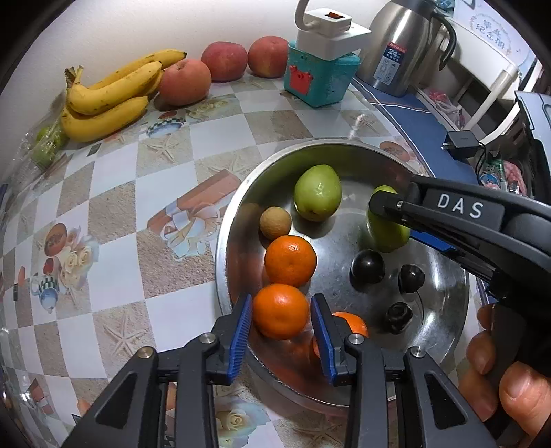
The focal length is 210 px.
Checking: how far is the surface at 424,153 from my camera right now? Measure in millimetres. 247
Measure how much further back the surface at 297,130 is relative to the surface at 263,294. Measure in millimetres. 93
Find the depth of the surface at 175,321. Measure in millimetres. 140
